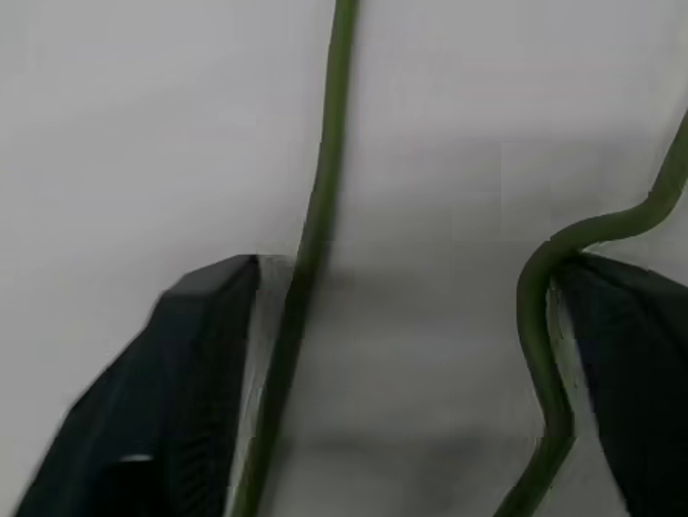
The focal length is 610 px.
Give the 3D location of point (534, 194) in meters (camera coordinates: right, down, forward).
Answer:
(0.034, -0.012, 0.107)

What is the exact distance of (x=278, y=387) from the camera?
0.353ft

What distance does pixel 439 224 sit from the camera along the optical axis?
109 mm

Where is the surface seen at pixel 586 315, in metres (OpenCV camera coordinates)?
(0.035, 0.008, 0.089)

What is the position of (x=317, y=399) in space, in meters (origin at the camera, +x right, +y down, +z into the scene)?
(-0.005, 0.024, 0.107)

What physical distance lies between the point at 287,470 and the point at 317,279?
0.033 m

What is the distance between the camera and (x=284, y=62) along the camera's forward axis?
112mm

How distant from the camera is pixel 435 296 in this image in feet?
0.353

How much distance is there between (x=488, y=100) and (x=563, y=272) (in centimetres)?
3.4

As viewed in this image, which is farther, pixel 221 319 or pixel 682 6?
pixel 682 6

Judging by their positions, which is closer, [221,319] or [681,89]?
[221,319]

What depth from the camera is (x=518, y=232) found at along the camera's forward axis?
0.351 feet

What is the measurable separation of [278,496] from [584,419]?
0.172ft

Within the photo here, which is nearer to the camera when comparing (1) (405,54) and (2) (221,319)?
(2) (221,319)

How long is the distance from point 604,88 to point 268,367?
0.079 metres

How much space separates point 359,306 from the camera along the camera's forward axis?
0.109 meters

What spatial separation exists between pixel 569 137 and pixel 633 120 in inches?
0.47

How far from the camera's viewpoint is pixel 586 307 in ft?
0.292

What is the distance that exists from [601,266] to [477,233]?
0.96 inches

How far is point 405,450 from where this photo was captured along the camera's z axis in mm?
104

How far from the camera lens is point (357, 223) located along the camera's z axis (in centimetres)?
11.0
